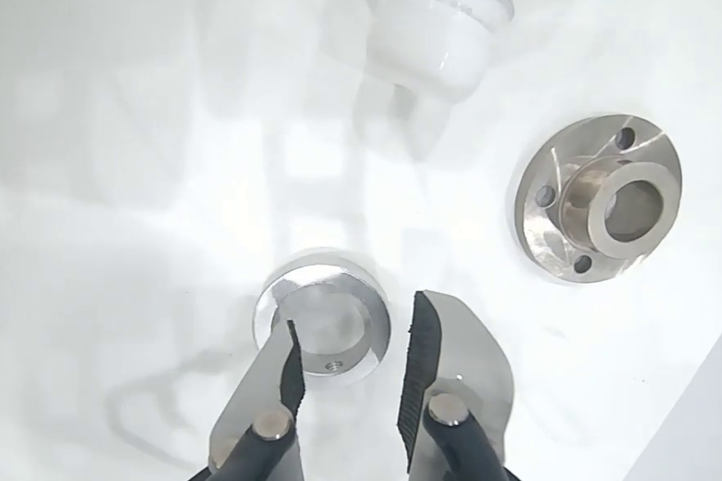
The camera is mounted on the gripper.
To slide the round steel flanged bushing away from the centre of the photo, which side of it should you push on, left or right?

left

If the round steel flanged bushing were shoved to the left across the picture, would it head toward the edge or the middle?

the middle

